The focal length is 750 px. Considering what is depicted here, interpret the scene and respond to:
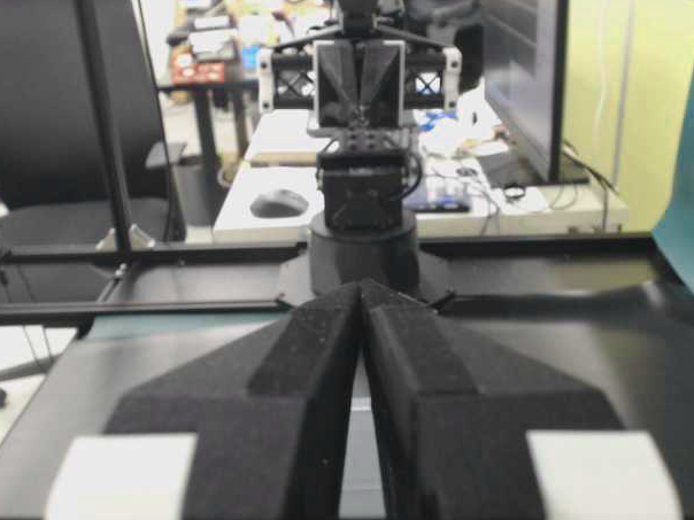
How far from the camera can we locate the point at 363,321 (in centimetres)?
14.4

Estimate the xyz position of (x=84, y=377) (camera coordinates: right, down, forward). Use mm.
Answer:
(-234, 105, 665)

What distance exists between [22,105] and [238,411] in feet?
5.598

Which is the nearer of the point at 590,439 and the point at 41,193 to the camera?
the point at 590,439

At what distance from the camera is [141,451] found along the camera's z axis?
0.075 meters

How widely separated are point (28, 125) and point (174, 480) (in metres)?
1.719

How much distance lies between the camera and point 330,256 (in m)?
0.710

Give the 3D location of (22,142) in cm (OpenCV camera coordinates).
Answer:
(-70.7, -25.5, 163.4)

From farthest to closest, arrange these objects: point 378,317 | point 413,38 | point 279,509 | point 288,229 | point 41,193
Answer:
point 41,193 > point 288,229 > point 413,38 > point 378,317 > point 279,509

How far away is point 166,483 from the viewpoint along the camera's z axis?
7.0cm

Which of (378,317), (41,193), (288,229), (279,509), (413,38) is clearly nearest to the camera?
(279,509)

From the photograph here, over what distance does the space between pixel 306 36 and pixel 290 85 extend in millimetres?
38

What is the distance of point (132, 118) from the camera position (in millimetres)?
1613

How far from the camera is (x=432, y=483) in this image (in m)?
0.076

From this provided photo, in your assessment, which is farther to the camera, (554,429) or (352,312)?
(352,312)

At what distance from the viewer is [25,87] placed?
5.252 feet

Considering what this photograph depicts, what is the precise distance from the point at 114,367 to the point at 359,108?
329 millimetres

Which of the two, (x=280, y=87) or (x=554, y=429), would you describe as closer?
(x=554, y=429)

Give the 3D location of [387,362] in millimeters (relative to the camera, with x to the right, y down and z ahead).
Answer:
(6, 15, 109)

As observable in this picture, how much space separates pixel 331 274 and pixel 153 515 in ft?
2.139

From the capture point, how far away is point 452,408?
0.082 meters

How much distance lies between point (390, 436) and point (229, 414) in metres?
0.041

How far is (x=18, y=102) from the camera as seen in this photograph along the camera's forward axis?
1.606 meters
